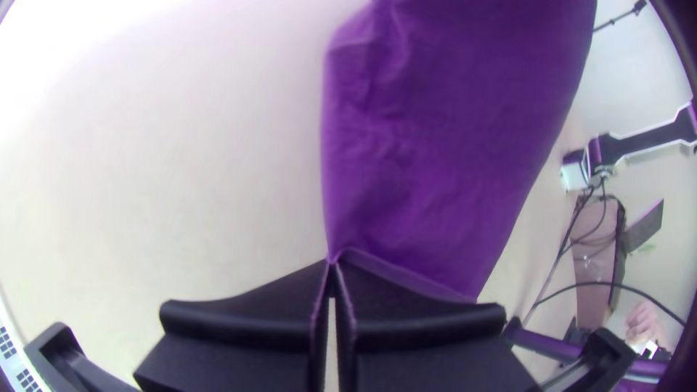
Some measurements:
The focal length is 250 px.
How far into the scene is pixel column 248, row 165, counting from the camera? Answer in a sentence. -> The depth is 20.0 cm.
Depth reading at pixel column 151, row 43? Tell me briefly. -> Depth: 18.2 cm.
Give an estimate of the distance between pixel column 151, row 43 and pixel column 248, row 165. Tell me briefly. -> Somewhere around 19.8 cm.
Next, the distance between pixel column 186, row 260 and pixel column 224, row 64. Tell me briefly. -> Roughly 18.5 cm in a straight line.
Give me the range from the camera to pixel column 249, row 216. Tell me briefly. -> 19.6 cm from the camera.
